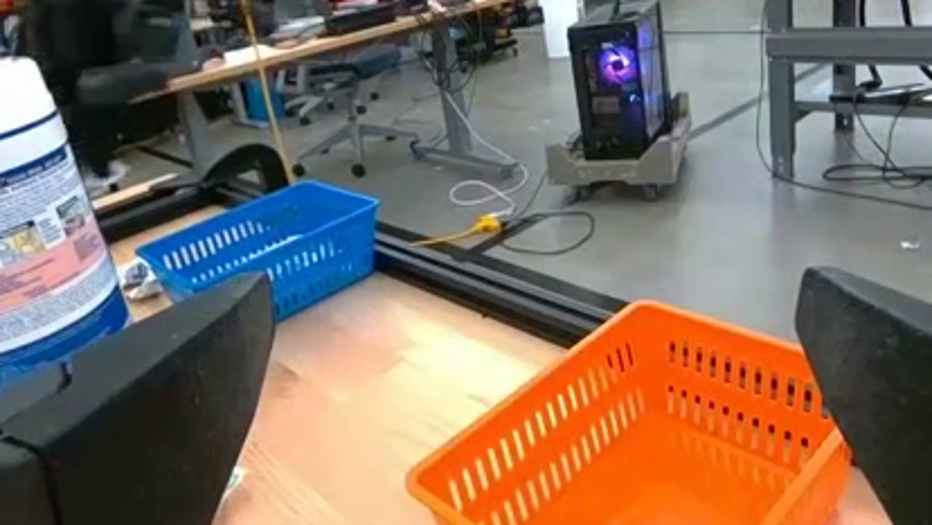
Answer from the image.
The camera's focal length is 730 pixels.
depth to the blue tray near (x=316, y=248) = 519 mm.
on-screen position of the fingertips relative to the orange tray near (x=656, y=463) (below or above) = Above.
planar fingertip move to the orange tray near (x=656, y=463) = Right: 77 mm, then down: 184 mm.
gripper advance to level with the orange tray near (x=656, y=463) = 168 mm.
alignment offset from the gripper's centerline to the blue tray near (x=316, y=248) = Left: 116 mm, then down: 178 mm.
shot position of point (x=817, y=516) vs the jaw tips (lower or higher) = Lower.
